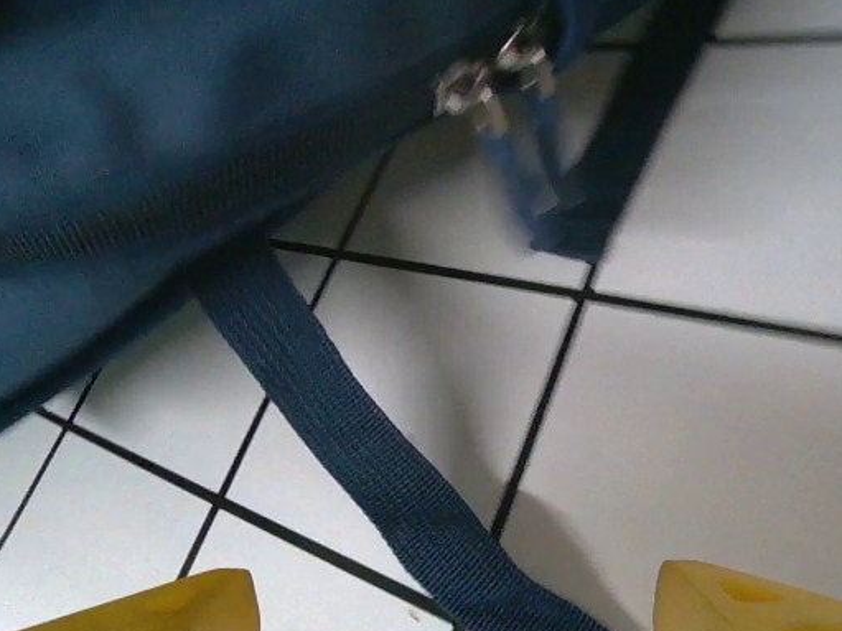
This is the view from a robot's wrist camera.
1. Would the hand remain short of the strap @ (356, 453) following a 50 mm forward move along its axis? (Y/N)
Y
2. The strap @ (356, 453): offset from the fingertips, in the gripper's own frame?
left by 2.4 cm / down by 2.9 cm / forward by 7.8 cm
